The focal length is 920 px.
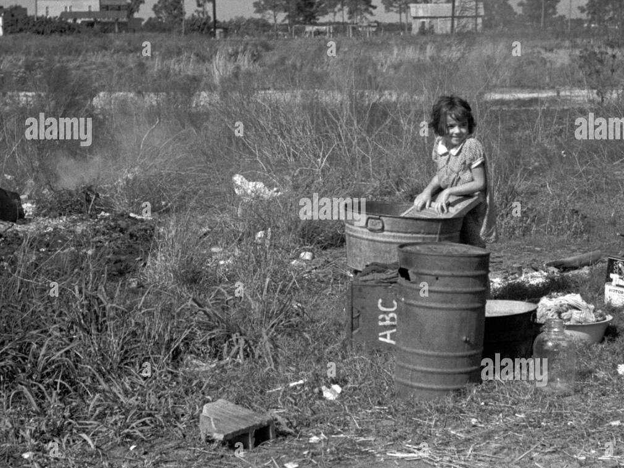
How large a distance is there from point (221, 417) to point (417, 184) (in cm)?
580

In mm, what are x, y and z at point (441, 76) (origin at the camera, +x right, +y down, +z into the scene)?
(1675, -2039, 11882)

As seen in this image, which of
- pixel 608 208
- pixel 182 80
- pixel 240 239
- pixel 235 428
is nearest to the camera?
pixel 235 428

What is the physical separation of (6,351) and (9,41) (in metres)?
45.6

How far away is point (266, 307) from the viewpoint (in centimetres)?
602

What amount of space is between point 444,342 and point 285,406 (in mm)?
923

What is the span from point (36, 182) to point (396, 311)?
6.85 metres

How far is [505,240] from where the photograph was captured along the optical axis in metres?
9.17

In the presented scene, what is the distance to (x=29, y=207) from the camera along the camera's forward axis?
9.68m

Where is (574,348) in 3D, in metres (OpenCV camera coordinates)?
(1.59, 0.69, 5.51)

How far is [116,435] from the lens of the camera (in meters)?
4.52

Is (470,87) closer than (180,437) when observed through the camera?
No

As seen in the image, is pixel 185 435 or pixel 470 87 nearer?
pixel 185 435

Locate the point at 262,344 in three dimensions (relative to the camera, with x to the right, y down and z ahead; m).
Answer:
(-0.30, 0.67, 5.59)

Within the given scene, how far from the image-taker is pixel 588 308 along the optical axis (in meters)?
6.13

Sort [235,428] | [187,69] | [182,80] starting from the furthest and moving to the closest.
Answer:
[187,69]
[182,80]
[235,428]

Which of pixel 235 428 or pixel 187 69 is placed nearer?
pixel 235 428

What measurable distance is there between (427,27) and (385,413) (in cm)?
4222

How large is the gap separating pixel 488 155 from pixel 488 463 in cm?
658

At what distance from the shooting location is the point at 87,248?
21.9 feet

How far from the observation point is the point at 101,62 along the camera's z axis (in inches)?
1226

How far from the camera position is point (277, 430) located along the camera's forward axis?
4.61 metres

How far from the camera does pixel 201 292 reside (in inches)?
247
